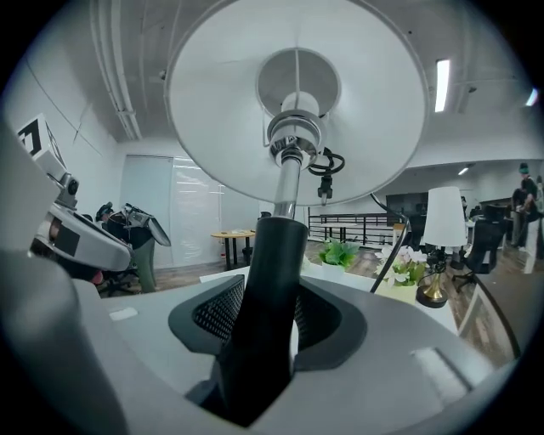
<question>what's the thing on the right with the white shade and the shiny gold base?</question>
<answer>that's a table lamp.</answer>
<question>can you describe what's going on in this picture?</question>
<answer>it's a wide fisheye view of an open indoor workspace, with a big lamp seen from below its white shade right in front of the camera. behind it there's a white table with green plants and a smaller lamp on it. there's robot-looking equipment on the left, and a few people and chairs are around the edges of the room.</answer>
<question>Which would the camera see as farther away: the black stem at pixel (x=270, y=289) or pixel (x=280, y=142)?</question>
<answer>pixel (x=280, y=142)</answer>
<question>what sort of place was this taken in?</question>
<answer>it looks like an open office or lab with white walls and a wood-look floor.</answer>
